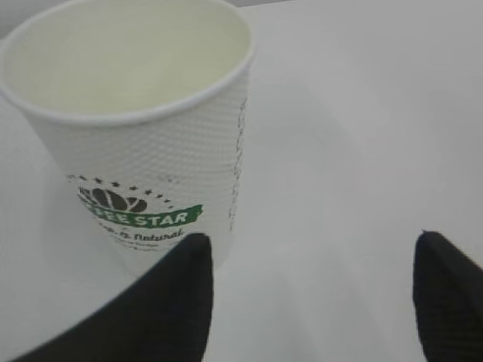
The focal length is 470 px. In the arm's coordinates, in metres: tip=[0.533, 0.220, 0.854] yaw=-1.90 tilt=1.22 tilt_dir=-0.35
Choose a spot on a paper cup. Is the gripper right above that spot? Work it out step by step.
Paper cup: pixel (153, 171)
Spot straight below the gripper: below the picture
Gap right in the picture ≈ -0.056 m
Gap up in the picture ≈ 0.053 m
Picture right, in the arm's axes = (cos(yaw), sin(yaw)) = (cos(-1.90), sin(-1.90)) = (-0.323, -0.946)
Picture up, in the arm's axes = (-sin(yaw), cos(yaw)) = (0.946, -0.323)
Move = gap right × picture right + gap up × picture up = -0.056 × (-0.323, -0.946) + 0.053 × (0.946, -0.323) = (0.068, 0.036) m
Goal = tip + move = (0.533, 0.220) + (0.068, 0.036) = (0.601, 0.256) m
Distance to move = √(0.068² + 0.036²) = 0.077 m
Lined up (within 0.02 m)? 0.077 ≥ 0.02, so no
